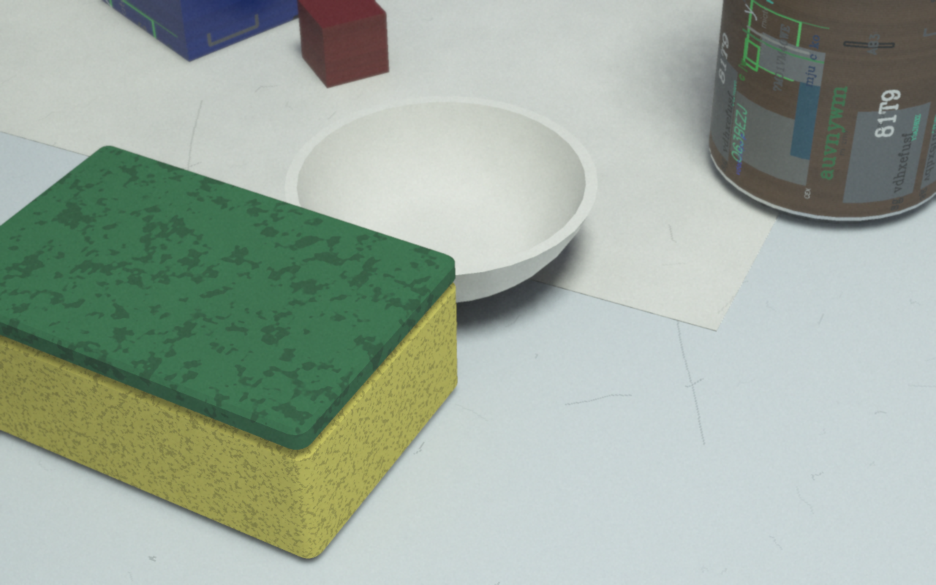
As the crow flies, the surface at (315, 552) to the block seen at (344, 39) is 7.5 in.
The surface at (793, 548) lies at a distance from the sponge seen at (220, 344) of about 5.0 in.
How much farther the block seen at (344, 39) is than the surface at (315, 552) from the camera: 5.6 in.
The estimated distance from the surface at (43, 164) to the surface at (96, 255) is 4.2 in.
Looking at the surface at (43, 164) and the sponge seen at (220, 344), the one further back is the surface at (43, 164).
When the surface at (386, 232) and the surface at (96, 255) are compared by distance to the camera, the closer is the surface at (96, 255).
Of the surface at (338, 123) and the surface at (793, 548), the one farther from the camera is the surface at (338, 123).
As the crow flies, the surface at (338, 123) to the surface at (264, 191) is 1.3 in.
